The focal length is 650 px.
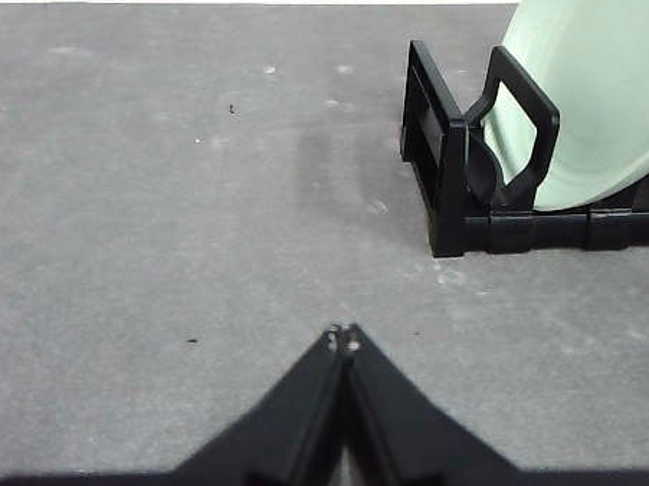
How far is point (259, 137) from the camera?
44.7cm

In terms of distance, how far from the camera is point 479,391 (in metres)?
0.270

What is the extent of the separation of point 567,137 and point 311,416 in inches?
12.36

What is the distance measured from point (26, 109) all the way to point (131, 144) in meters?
0.099

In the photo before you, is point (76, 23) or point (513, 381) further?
point (76, 23)

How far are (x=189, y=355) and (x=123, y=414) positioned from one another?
0.036m

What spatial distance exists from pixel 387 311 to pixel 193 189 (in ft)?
0.495

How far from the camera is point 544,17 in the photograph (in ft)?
1.316

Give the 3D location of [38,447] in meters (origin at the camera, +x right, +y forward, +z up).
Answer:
(-0.105, 0.247, -0.075)

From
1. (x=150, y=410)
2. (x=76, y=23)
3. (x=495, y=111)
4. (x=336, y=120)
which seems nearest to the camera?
(x=150, y=410)

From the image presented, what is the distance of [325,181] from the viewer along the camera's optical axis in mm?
401

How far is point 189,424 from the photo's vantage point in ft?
0.838

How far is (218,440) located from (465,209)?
0.271 m

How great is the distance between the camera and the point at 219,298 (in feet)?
1.030

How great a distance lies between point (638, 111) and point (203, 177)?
0.806 feet

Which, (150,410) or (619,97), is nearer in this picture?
(150,410)

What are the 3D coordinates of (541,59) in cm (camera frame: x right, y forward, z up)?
(13.6, 40.3, 11.5)

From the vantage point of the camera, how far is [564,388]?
27.1 cm

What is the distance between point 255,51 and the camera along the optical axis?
0.583 m

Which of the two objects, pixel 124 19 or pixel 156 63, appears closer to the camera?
pixel 156 63

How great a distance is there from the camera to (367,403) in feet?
0.316

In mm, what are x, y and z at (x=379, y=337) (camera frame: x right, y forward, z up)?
(25, 294, -42)

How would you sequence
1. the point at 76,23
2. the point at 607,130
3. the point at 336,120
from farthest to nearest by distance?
the point at 76,23
the point at 336,120
the point at 607,130
